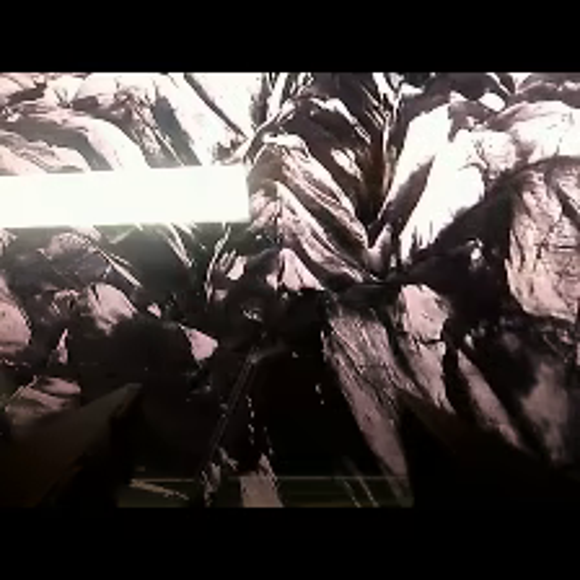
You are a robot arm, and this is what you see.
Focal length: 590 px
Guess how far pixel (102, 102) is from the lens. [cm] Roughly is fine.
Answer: Somewhere near 31 centimeters.
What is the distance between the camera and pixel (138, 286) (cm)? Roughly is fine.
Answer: 35 centimeters or so.
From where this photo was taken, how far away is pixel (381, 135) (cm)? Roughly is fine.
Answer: 29 centimeters.
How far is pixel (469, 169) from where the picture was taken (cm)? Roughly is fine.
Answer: It's 29 centimeters away.
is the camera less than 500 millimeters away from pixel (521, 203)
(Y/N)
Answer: Y
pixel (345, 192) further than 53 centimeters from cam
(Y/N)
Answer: N
